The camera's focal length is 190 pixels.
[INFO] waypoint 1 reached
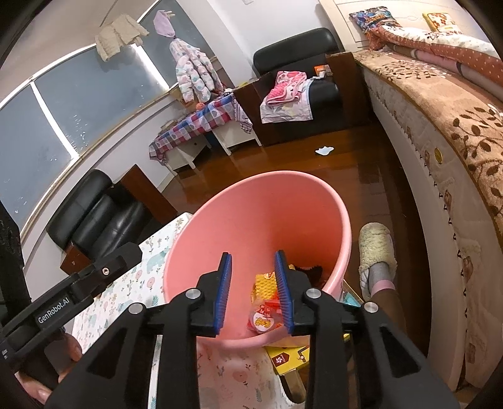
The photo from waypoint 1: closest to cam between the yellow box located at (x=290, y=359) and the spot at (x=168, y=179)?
the yellow box located at (x=290, y=359)
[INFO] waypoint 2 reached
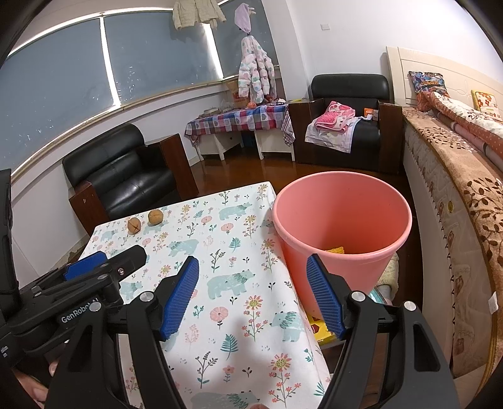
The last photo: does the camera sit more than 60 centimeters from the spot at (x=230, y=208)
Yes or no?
no
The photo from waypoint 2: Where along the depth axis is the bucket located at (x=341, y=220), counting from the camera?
approx. 39.1 centimeters
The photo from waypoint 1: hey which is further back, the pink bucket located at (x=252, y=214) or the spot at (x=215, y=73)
the spot at (x=215, y=73)
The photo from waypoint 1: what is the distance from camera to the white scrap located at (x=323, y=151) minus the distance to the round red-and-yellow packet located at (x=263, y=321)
approx. 86.3 centimeters
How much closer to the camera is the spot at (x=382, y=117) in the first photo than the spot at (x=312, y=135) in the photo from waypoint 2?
58.0 centimeters
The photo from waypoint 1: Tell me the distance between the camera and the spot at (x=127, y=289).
approx. 29.9 centimeters
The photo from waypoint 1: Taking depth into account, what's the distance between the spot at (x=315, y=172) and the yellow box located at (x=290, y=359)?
approx. 95.2 centimeters
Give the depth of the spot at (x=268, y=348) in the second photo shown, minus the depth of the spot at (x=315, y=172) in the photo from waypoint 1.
-88.4 centimeters
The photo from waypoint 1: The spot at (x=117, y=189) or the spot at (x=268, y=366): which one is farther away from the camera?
the spot at (x=117, y=189)
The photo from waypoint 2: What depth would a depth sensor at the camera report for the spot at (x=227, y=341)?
approx. 17.2 centimeters
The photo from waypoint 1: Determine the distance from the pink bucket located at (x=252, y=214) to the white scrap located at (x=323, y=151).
approx. 100.8 centimeters
